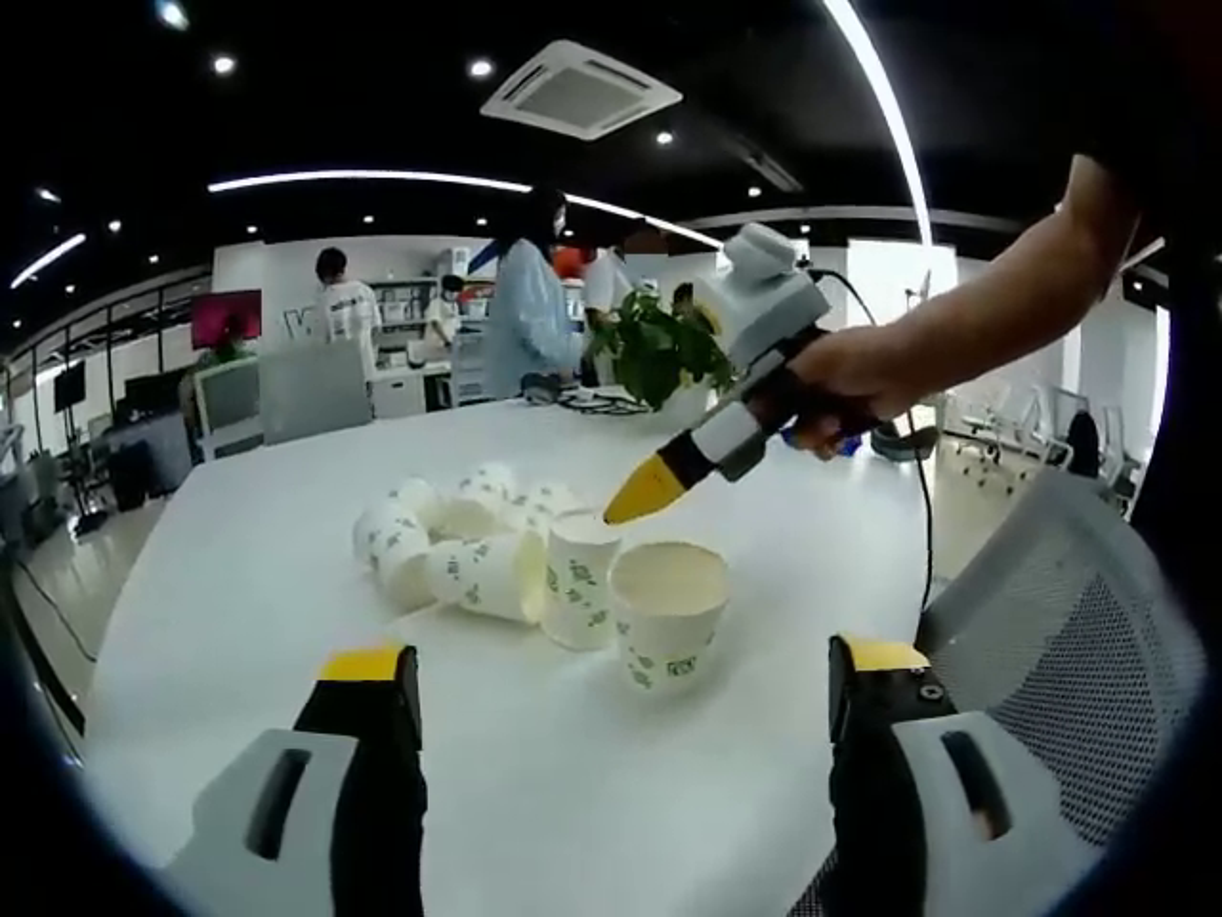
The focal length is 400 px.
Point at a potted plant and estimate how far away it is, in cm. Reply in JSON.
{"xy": [669, 358], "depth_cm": 80.5}
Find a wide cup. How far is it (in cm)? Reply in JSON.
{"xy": [482, 574], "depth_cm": 27.1}
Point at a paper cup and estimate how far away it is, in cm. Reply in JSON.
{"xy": [669, 583], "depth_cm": 21.8}
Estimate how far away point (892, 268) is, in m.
4.241
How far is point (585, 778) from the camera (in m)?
0.165
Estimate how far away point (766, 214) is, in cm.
467.0
